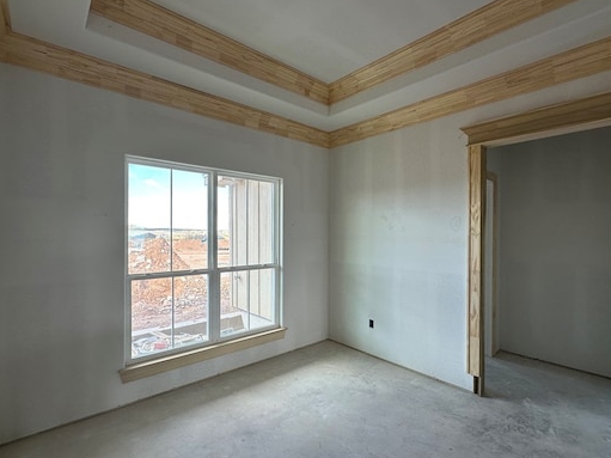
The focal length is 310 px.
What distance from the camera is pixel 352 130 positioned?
156 inches

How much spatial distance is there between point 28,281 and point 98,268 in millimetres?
423

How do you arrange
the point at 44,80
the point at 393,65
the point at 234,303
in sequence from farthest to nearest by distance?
the point at 234,303 > the point at 393,65 > the point at 44,80

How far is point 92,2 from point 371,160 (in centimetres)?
284

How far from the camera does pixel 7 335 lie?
2.23 meters

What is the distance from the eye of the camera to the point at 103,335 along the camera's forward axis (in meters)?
2.60

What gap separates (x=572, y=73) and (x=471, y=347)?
240 cm

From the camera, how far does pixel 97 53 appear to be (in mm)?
2468

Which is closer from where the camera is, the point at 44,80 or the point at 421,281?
the point at 44,80

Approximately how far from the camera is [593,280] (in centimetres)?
317

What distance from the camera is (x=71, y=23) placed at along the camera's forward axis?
213cm

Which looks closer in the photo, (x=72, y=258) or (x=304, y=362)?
(x=72, y=258)

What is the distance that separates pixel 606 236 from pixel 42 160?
17.0 ft

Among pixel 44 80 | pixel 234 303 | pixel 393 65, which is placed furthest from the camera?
pixel 234 303

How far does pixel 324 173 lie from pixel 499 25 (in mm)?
2471

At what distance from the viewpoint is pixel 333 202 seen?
4292 mm

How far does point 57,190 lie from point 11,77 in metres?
0.81

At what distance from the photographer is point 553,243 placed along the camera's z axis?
3466 mm

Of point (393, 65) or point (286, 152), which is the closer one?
point (393, 65)

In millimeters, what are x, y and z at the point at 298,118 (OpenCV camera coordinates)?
(-74, -1317, 3739)

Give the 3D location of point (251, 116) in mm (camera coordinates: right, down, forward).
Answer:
(-582, -1236, 3462)

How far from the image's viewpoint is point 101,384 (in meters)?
2.57

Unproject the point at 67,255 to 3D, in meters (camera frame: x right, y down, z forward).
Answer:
(-1.82, 0.21, 2.46)
